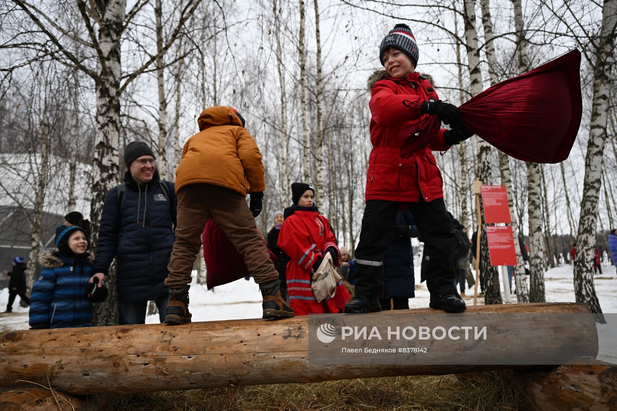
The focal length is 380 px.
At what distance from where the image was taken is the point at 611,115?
70.9 ft

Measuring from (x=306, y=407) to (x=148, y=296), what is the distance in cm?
165

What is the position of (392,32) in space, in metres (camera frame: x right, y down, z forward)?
(0.63, -1.29, 2.87)

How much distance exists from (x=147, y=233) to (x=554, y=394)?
10.9 feet

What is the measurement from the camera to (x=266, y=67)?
3.66m

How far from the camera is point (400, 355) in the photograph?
246cm

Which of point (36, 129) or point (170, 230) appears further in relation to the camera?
point (36, 129)

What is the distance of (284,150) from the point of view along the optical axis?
13.5m

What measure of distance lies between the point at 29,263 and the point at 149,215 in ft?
44.3

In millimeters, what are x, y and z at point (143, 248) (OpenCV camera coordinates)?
(-1485, 387, 3443)

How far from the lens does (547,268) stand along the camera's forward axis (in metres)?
25.2

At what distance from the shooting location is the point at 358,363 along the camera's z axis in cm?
246

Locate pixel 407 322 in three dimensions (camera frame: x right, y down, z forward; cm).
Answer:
(65, 77, 252)

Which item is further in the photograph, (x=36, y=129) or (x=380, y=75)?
(x=36, y=129)

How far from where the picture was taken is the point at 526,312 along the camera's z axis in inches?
100

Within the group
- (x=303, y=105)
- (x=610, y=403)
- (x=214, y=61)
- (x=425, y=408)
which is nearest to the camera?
(x=610, y=403)

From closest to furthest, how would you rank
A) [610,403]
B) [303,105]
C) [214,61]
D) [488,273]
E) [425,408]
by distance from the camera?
[610,403]
[425,408]
[488,273]
[303,105]
[214,61]

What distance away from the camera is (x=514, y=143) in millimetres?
2598

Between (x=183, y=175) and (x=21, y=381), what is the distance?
5.79 feet

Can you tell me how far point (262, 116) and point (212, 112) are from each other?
1619 mm

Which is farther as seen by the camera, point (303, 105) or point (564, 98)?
point (303, 105)

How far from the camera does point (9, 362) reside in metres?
2.61

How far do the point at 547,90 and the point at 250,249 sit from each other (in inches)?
88.5
